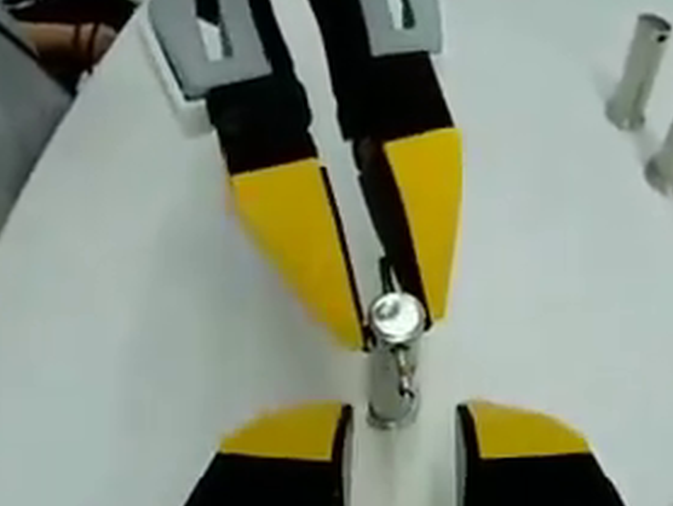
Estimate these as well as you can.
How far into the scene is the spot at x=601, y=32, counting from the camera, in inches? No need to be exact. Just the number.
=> 13
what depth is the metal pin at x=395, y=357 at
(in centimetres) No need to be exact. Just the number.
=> 13
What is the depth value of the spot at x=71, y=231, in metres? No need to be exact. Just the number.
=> 0.23
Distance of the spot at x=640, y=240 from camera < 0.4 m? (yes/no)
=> Yes.
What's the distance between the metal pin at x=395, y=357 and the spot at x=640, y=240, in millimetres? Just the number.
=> 147
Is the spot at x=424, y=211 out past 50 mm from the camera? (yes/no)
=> Yes.
